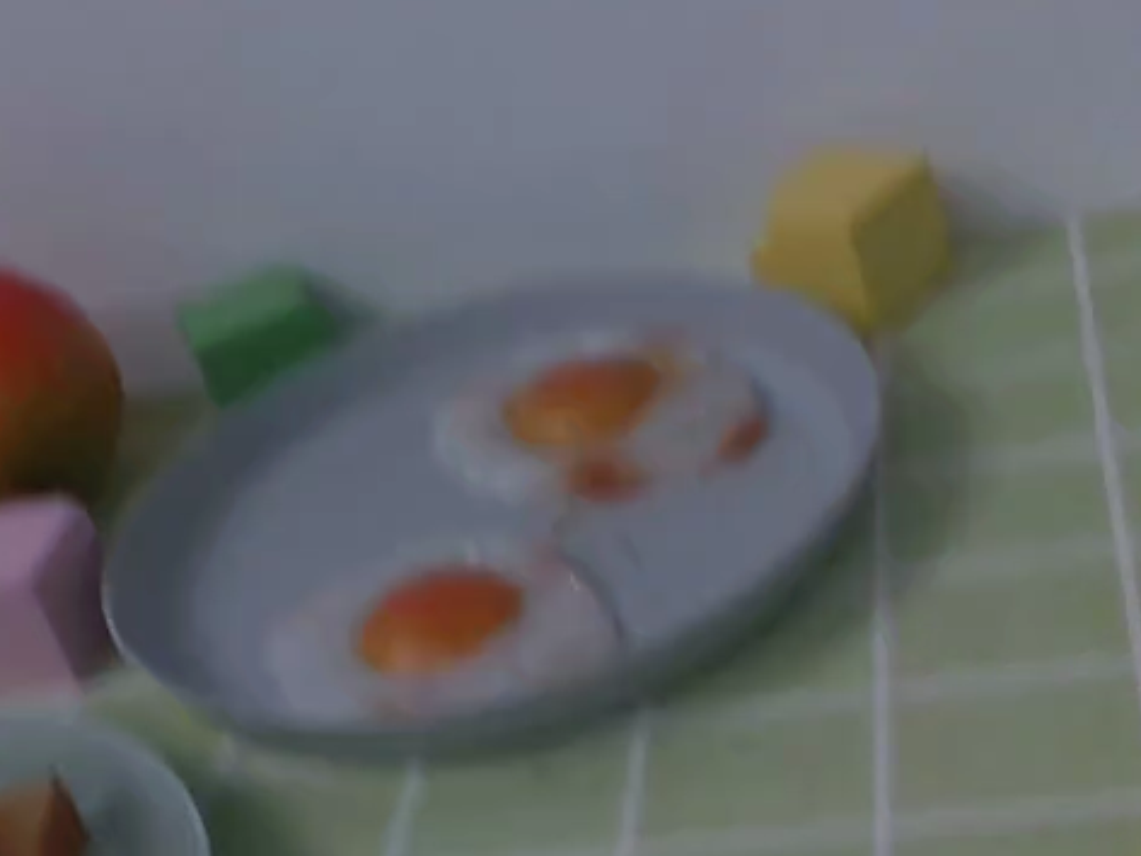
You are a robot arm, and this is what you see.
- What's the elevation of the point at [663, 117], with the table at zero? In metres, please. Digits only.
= 0.050
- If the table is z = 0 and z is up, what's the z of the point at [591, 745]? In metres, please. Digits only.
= 0.000
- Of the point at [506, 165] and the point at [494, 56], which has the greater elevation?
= point at [494, 56]
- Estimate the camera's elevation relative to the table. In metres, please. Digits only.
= 0.270
